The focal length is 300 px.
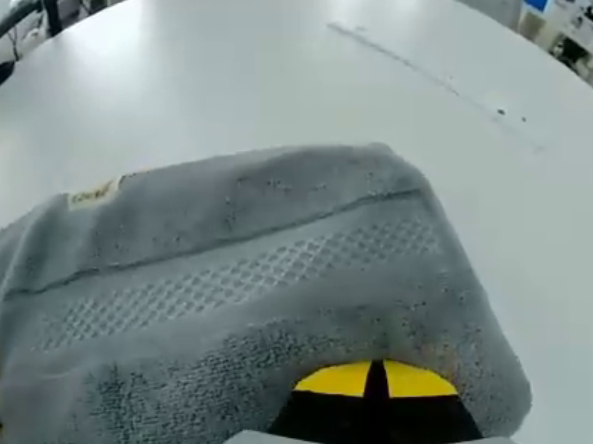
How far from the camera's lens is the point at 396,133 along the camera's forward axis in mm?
200

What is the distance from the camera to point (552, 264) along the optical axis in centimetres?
13.5

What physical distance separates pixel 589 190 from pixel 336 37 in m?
0.313

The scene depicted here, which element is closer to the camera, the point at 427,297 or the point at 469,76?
the point at 427,297

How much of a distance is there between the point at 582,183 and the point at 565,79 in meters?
0.311

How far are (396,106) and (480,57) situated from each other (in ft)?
0.702

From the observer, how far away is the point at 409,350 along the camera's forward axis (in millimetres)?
100

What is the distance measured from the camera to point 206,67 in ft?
0.863

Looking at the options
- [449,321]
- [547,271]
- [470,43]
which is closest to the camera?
[449,321]

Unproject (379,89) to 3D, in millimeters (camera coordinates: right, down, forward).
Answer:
(66, -115, 234)

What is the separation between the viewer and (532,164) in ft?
0.606

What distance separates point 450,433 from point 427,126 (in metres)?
0.208

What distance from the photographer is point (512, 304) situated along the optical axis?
12.5 cm

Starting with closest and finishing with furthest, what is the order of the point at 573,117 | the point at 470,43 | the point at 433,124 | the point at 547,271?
the point at 547,271 < the point at 433,124 < the point at 573,117 < the point at 470,43

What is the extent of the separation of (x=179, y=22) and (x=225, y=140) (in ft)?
1.102

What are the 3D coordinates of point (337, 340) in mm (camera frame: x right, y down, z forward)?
(14, 44, 106)

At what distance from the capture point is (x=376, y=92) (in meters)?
0.232

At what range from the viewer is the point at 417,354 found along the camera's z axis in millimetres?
99

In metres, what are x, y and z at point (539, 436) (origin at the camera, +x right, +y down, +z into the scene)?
(0.108, 0.109, 0.083)

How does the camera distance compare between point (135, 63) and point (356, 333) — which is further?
point (135, 63)

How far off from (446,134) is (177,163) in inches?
7.61

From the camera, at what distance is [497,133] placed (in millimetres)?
206

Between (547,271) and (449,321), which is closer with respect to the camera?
(449,321)
